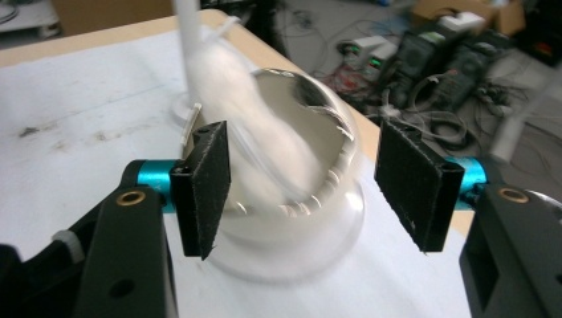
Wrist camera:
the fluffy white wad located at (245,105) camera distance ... 15.5 cm
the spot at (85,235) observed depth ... 6.9 cm
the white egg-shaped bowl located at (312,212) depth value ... 17.1 cm
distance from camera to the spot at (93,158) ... 28.8 cm
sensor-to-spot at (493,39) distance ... 135.9 cm
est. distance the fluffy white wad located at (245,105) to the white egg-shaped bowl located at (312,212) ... 7.3 cm
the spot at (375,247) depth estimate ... 25.5 cm
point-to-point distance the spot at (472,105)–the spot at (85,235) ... 189.1 cm
